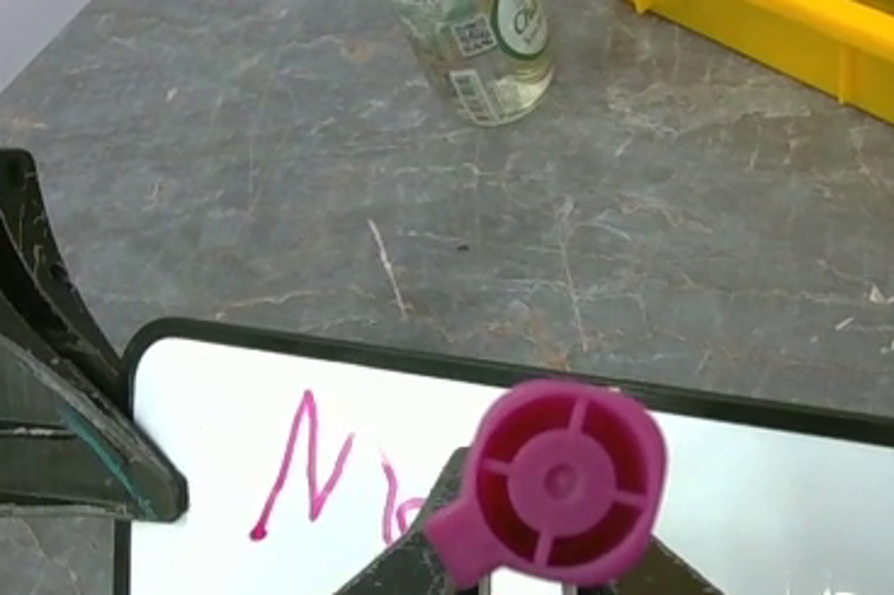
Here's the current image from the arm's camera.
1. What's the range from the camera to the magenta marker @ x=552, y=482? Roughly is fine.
0.08 meters
